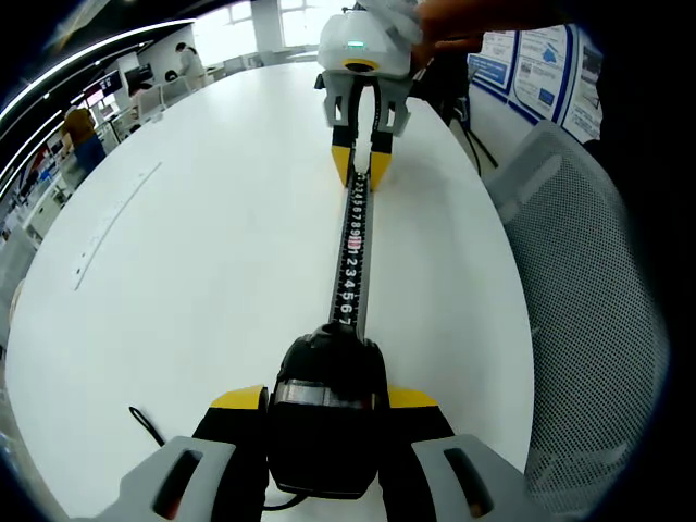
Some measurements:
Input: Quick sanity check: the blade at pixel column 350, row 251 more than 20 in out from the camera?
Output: No.
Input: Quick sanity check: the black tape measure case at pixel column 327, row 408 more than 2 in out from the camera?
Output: Yes.
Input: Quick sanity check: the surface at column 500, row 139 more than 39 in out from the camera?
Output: Yes.
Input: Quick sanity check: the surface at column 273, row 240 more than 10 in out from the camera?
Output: No.
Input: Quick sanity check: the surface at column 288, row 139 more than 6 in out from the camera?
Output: Yes.
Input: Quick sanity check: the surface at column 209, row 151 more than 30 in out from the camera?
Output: No.
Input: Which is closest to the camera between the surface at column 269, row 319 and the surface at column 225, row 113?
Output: The surface at column 269, row 319 sits closer.
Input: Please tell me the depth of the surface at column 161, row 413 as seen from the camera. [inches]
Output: Approximately 4.9 in.
